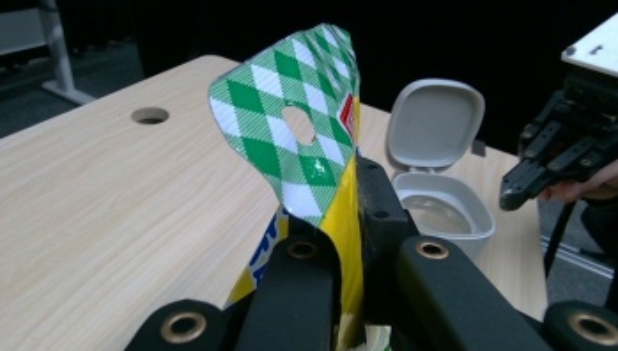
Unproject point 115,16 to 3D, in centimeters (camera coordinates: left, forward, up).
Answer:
(120.5, 235.7, 98.9)

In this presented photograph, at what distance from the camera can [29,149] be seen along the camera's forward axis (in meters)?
0.434

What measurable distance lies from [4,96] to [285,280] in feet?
7.511

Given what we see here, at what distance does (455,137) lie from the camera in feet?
1.080

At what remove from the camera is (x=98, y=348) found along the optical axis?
275 millimetres

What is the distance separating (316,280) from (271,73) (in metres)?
0.040

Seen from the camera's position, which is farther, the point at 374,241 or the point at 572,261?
the point at 572,261

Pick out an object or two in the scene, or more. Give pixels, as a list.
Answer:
- pouch [310, 117]

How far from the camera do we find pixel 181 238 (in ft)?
1.201

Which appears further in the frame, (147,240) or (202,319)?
(147,240)

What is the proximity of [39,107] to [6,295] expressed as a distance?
1.848 m

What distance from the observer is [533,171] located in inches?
12.26

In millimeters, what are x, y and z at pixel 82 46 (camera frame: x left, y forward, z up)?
(1349, 2252, 764)

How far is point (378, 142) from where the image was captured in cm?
56.3

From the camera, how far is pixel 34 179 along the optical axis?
0.396 metres

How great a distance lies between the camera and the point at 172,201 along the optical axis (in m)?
0.404

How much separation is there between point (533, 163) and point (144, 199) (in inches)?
14.49

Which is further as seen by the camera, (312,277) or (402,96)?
(402,96)
